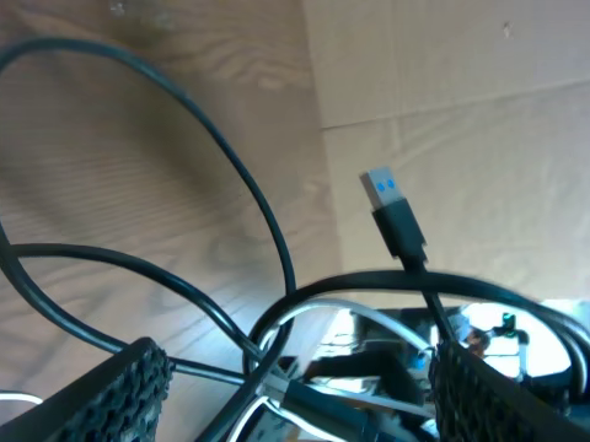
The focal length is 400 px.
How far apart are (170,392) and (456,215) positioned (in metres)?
0.634

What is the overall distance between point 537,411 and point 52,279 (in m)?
0.284

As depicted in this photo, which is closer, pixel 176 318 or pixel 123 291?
pixel 123 291

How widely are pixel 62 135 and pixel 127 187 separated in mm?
65

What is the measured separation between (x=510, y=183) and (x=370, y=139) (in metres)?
0.279

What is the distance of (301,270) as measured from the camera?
0.664 meters

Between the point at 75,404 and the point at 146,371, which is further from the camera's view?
the point at 146,371

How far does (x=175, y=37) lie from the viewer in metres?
0.408

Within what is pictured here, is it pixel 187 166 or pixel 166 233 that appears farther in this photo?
pixel 187 166

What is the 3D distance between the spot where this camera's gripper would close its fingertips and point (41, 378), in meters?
0.233

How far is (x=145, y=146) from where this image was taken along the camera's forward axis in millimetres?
354

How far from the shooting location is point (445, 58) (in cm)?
73.1

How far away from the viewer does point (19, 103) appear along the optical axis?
0.833ft

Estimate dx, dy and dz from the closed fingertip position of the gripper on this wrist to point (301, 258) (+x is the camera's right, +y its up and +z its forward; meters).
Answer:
(0.011, -0.029, 0.574)

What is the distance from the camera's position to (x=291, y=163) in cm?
66.7

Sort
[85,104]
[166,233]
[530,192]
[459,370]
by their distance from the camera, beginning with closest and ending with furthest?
[459,370], [85,104], [166,233], [530,192]

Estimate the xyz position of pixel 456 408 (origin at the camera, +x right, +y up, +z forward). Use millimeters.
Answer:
(35, -40, 84)

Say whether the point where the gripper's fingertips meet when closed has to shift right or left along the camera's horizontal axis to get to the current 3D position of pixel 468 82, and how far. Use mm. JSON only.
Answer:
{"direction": "right", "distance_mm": 321}

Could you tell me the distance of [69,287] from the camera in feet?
0.902

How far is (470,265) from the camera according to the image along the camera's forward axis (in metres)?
0.803

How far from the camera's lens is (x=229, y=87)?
49.9 centimetres

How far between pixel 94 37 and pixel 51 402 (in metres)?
0.325

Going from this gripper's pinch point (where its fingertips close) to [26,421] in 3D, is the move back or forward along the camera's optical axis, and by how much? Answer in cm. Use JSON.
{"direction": "back", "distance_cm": 3.6}

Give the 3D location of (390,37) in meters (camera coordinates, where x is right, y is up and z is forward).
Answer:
(0.182, 0.351, 0.756)

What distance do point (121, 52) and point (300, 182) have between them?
40.3 cm

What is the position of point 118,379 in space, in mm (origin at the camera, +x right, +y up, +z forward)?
(-33, -30, 75)

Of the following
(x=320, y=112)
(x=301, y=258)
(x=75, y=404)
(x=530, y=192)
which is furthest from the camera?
(x=320, y=112)
